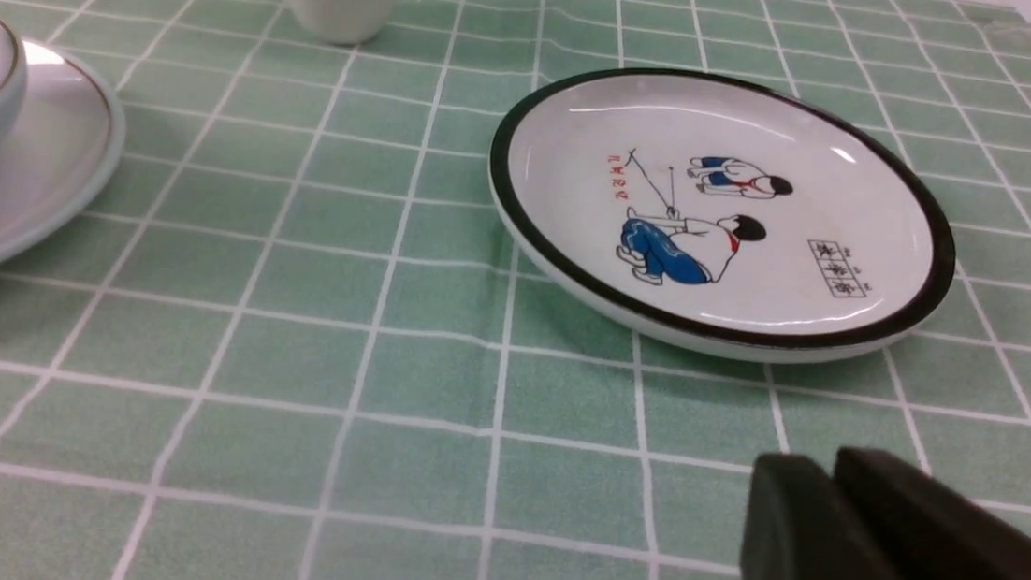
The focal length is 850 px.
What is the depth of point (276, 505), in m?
0.25
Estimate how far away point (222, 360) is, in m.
0.29
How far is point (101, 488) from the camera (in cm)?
24.7
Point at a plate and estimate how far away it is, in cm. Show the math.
Location: (711, 210)
Opposite edges: (490, 154), (951, 277)
Size in the image = sqrt((951 - 490)**2 + (277 - 154)**2) = 477 px
True size ~ 19.1 cm
Distance from the camera = focal length * true size / size in the image = 850 * 19.1 / 477 = 34.0 cm
